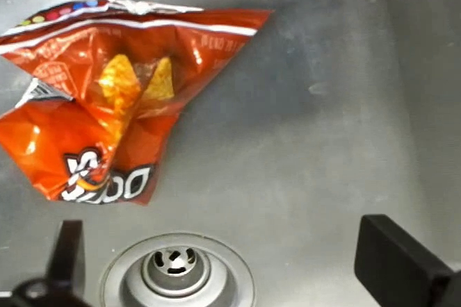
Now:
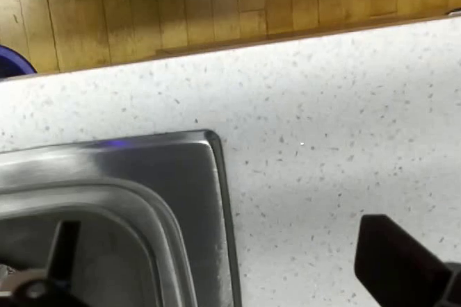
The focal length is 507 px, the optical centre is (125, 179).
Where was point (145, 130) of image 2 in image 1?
out of view
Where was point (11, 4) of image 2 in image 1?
out of view
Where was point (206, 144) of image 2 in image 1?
out of view
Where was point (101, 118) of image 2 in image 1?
out of view
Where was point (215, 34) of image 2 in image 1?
out of view
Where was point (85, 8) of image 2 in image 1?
out of view
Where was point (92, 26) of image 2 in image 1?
out of view
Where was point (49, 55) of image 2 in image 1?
out of view
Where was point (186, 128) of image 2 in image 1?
out of view
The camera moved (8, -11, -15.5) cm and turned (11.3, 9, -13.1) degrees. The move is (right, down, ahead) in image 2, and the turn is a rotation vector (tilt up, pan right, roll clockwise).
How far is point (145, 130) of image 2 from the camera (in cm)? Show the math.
Same point in image 1: out of view, so can't triangulate
Depth by eye ≈ 29.4 cm
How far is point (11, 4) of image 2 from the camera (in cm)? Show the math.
Same point in image 1: out of view, so can't triangulate
Depth by eye ≈ 111.0 cm
